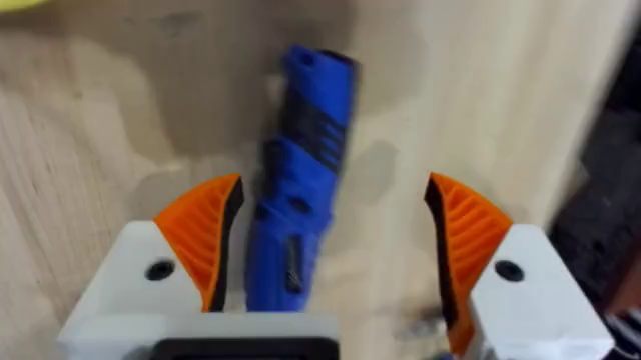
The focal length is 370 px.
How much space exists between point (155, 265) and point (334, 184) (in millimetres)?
126

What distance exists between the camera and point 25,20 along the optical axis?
16.5cm

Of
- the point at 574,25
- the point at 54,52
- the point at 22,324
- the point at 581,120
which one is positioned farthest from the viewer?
the point at 581,120

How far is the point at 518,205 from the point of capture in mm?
380

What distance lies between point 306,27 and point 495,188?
244 mm

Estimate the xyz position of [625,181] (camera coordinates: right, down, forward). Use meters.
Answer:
(1.928, 0.044, 2.347)

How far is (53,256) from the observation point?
218 mm

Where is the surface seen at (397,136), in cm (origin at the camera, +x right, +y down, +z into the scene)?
(5.5, -2.9, 27.9)

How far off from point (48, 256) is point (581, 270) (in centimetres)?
322.7

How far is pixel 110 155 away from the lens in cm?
20.6

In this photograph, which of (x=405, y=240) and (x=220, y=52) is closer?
(x=220, y=52)

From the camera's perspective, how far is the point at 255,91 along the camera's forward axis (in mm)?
221

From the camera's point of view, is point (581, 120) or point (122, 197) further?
point (581, 120)

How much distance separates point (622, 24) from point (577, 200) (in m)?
2.319

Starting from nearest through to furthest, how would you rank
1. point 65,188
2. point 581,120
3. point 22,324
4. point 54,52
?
1. point 54,52
2. point 65,188
3. point 22,324
4. point 581,120

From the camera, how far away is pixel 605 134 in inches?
80.57

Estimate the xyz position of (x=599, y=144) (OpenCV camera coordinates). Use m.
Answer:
(1.544, -0.170, 2.058)

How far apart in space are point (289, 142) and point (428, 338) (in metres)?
0.334

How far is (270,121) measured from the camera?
0.766ft

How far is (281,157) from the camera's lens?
21.3 centimetres

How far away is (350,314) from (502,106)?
233 millimetres

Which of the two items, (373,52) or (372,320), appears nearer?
(373,52)

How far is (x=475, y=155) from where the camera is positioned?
1.055 ft
